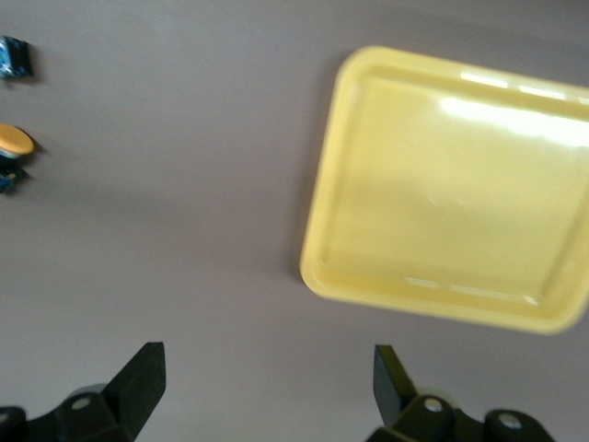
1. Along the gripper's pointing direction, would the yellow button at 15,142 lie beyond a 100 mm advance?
yes
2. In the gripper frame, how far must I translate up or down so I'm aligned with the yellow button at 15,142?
In gripper coordinates, the vertical correction needed to align with the yellow button at 15,142 is 118 mm up.
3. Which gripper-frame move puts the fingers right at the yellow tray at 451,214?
189 mm right, 41 mm up and 245 mm forward in the hand's frame.
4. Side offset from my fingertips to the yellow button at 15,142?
Probably 275 mm left.
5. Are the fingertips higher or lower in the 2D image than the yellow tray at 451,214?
The fingertips are lower in the 2D image.
